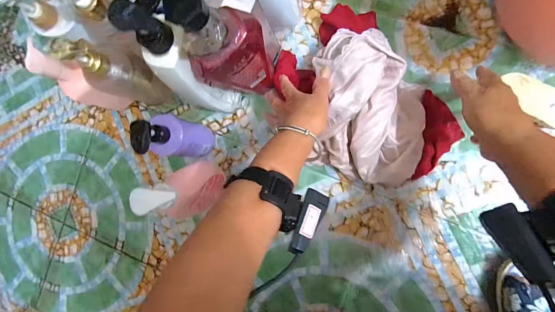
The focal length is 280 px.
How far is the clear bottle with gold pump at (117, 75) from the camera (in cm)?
44.7
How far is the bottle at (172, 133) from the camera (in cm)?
43.9
